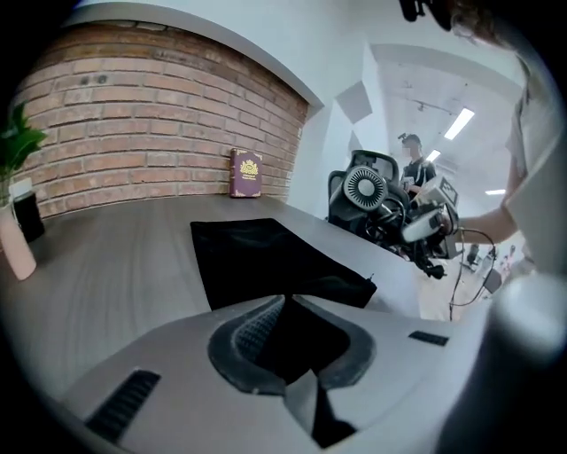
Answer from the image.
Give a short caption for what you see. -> Black cloth on a grey table
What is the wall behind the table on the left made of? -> It is made of reddish-brown bricks.
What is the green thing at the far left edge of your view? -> It is a leafy plant.
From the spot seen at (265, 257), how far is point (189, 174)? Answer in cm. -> 50.8
